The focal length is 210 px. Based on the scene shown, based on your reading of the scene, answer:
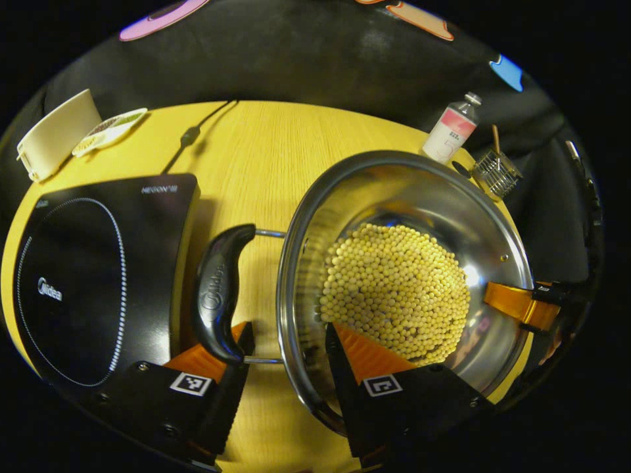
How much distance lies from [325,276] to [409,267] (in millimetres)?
82

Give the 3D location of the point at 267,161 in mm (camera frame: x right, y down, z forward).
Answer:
(-55, -101, 227)

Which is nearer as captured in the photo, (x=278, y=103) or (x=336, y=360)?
(x=336, y=360)

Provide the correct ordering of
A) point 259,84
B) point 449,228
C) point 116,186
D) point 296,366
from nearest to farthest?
point 296,366 < point 116,186 < point 449,228 < point 259,84

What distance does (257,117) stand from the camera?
282mm

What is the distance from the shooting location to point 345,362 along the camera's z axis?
3.32 inches

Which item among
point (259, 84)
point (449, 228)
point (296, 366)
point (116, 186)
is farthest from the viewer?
point (259, 84)

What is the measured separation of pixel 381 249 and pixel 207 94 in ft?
1.450

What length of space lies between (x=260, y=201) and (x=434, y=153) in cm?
29.9

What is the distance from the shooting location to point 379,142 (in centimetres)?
30.7

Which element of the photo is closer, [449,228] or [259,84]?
[449,228]

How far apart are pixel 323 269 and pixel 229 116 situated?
0.314 m

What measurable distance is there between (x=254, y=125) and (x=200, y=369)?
0.330m

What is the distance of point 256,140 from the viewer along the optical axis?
0.809ft

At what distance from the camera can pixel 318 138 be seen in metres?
0.275

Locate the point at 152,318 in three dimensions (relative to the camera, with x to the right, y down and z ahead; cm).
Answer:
(-9.2, 5.4, 8.5)

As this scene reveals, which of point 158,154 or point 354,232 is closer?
point 354,232

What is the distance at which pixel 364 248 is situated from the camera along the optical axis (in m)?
0.178

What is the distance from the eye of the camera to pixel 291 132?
27.1cm

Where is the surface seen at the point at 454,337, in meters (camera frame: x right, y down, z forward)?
(0.140, 0.108, 0.149)

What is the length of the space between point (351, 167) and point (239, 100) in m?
0.363

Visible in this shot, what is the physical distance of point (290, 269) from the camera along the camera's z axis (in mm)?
99

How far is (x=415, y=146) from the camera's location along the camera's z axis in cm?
33.5
